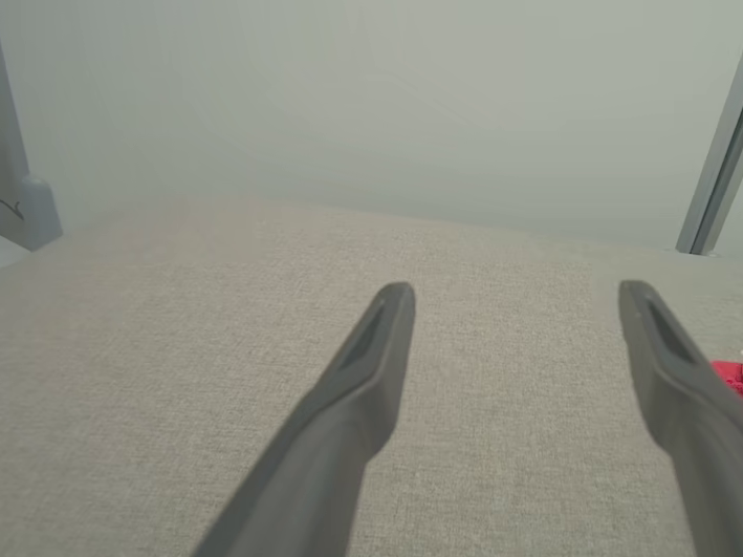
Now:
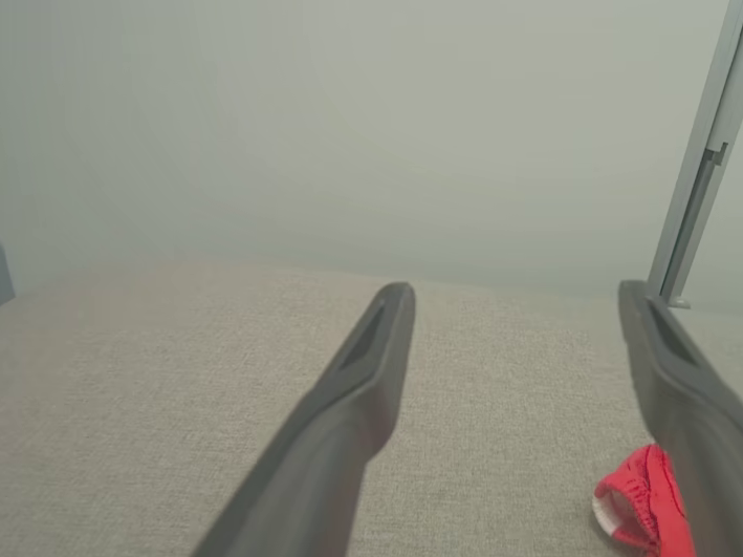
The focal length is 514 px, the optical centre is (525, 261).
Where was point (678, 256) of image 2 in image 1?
[711, 210]
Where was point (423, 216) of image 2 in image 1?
[457, 164]
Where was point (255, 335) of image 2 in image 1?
[306, 265]
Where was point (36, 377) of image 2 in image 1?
[104, 297]
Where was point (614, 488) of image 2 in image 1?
hidden
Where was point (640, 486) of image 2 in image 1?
hidden
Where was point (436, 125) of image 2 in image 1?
[472, 70]
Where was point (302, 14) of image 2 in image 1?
out of view
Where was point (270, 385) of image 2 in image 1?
[326, 310]
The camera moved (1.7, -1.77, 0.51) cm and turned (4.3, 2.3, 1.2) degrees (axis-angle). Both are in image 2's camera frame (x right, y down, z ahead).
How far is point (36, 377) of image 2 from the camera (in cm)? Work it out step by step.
Same point in image 1: (104, 297)
Lens distortion: too large to triangulate
Estimated depth ≈ 28.6 cm
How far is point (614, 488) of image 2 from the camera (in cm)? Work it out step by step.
Same point in image 1: hidden, so can't triangulate
Estimated depth ≈ 23.5 cm
